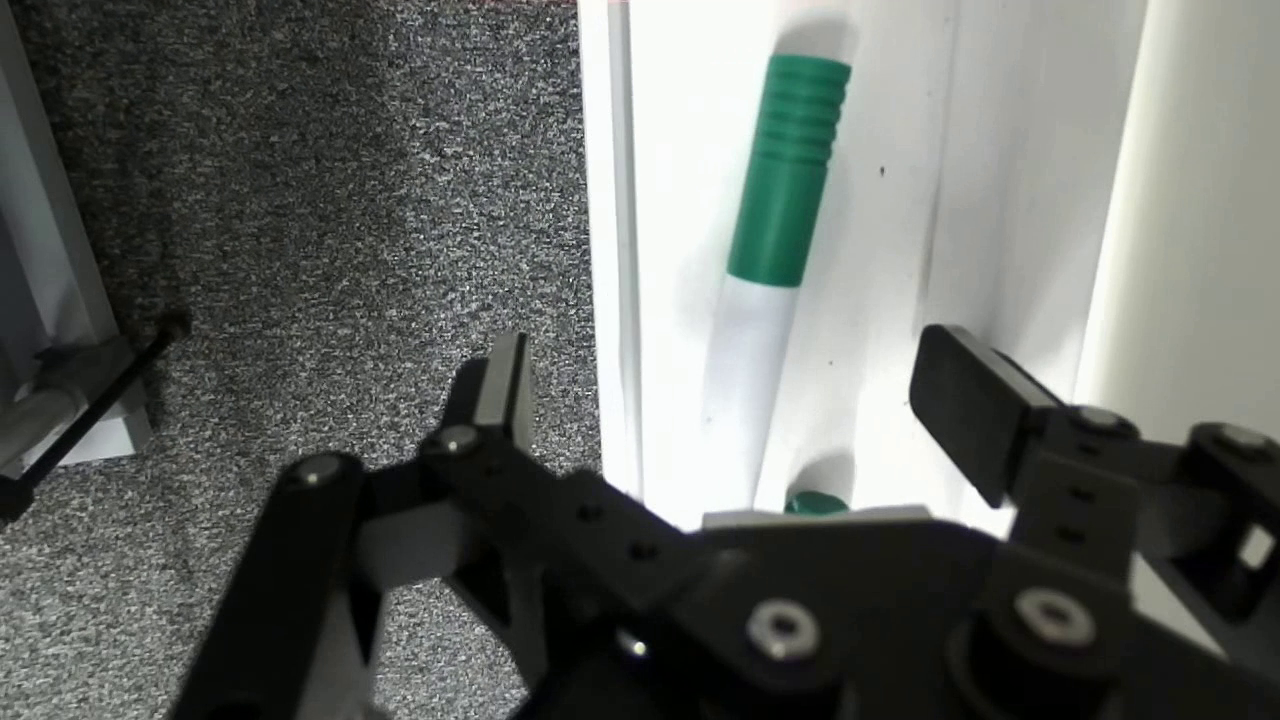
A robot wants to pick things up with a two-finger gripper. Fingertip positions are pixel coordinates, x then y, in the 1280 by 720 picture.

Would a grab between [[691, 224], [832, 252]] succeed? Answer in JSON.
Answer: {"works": true}

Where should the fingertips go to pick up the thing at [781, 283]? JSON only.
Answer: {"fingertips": [[647, 275], [849, 310]]}

